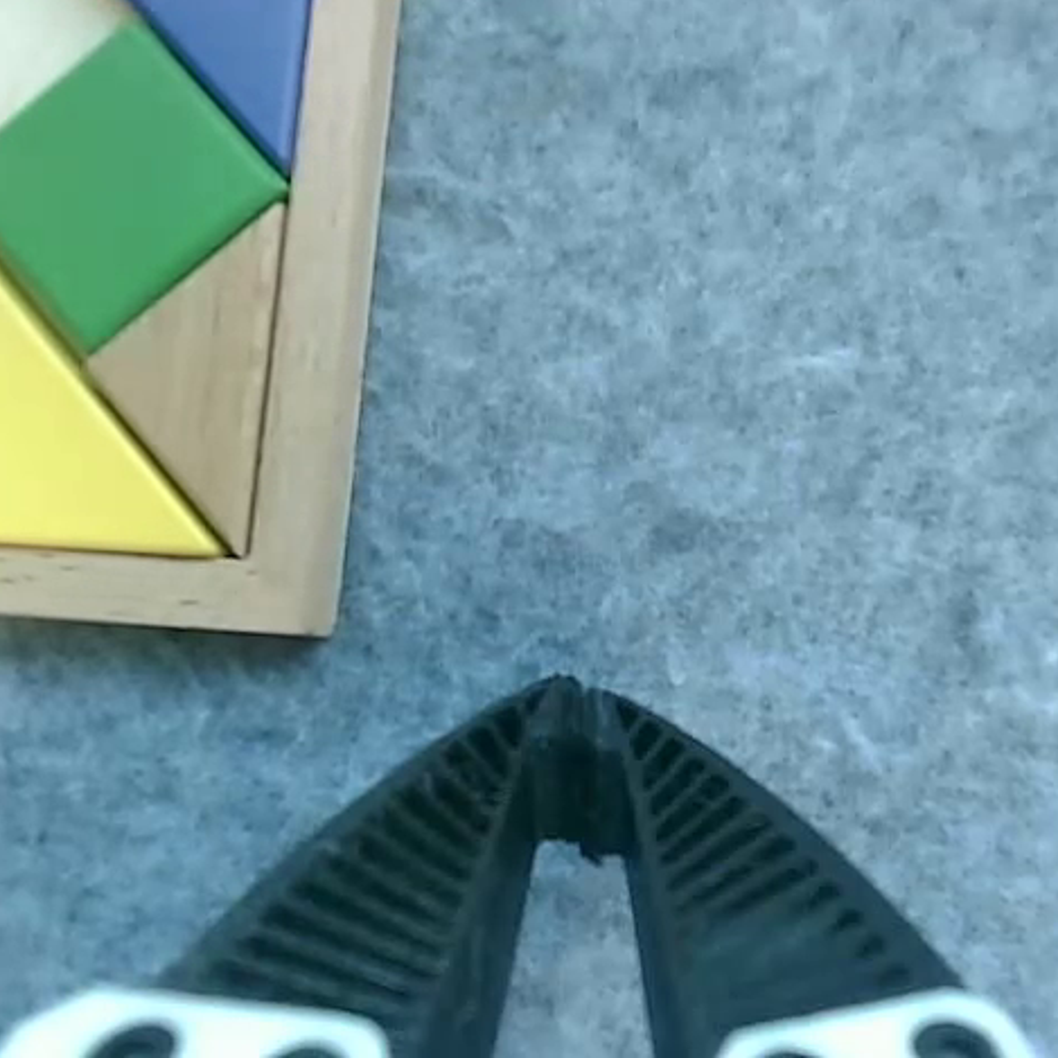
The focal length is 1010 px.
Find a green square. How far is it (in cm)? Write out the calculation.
Location: (120, 177)
Opposite edges: (12, 270), (212, 104)
Apparent size = √((212 - 12)² + (270 - 104)²) = 260 px
Physical size ≈ 3.5 cm
Depth = focal length · physical size / apparent size = 1010 · 3.5 / 260 = 13.6 cm
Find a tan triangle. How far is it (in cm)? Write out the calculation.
Location: (186, 371)
Opposite edges: (89, 361), (266, 380)
Apparent size = √((266 - 89)² + (380 - 361)²) = 178 px
Physical size ≈ 2.4 cm
Depth = focal length · physical size / apparent size = 1010 · 2.4 / 178 = 13.6 cm
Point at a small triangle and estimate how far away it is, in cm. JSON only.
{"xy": [16, 459], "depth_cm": 13.4}
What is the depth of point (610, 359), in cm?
14.2
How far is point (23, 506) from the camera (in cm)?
13.3
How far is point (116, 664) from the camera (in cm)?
13.9
